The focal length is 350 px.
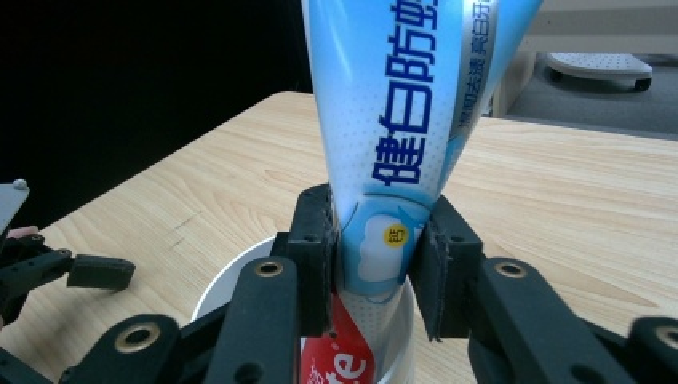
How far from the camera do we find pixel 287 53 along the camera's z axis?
1.517m

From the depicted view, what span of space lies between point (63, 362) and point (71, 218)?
19.4 centimetres

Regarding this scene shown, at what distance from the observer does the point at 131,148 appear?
121.1 centimetres

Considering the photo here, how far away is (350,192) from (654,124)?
1656 mm

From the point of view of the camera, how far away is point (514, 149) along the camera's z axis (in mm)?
324

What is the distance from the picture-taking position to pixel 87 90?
1047mm

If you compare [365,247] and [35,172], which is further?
[35,172]

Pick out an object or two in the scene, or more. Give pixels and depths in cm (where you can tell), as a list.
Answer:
- blue-and-white toothpaste tube (400,103): 7.0 cm
- red tube (344,360): 9.3 cm
- cup (219,292)

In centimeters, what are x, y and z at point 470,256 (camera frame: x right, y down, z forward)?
(2.7, 1.3, 7.2)

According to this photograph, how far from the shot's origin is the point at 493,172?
12.01 inches

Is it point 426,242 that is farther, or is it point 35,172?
point 35,172

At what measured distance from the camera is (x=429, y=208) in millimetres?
80

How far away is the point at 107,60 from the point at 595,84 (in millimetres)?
1922

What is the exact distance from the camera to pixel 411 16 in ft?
0.214

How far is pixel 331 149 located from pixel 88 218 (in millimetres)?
398

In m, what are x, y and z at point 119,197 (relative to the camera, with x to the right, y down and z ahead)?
(-0.250, 0.007, 0.395)

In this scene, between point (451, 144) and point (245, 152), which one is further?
point (245, 152)

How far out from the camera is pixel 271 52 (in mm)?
1537
